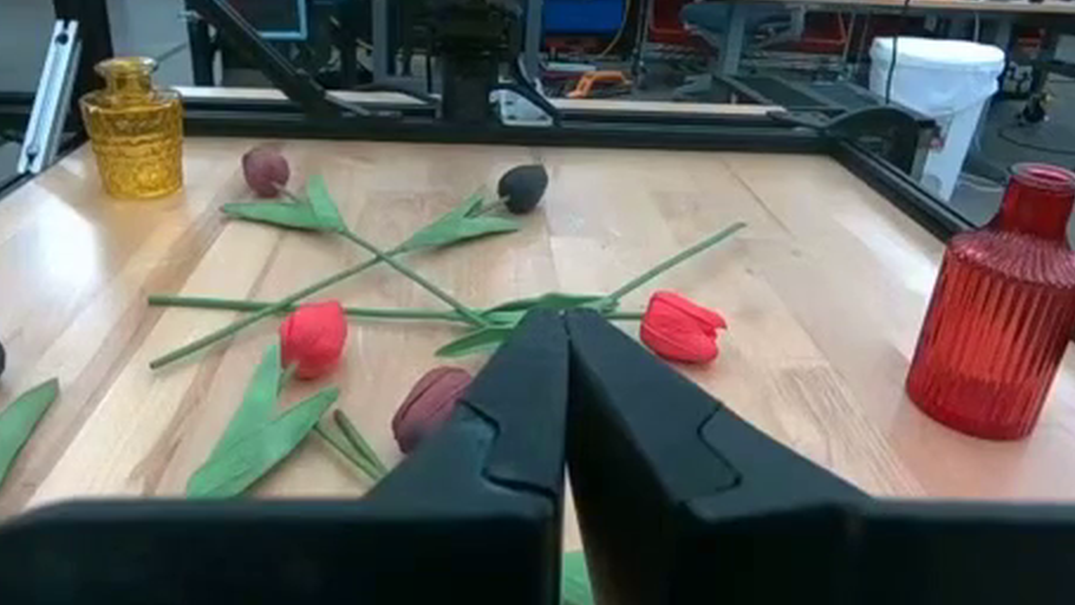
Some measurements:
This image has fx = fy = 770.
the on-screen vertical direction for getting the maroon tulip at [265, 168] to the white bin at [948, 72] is up
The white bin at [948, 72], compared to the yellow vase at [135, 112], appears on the right side in the image.
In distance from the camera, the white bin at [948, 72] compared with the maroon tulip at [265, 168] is farther.
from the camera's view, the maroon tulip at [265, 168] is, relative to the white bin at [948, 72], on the left.
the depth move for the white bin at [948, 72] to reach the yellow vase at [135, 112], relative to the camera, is closer
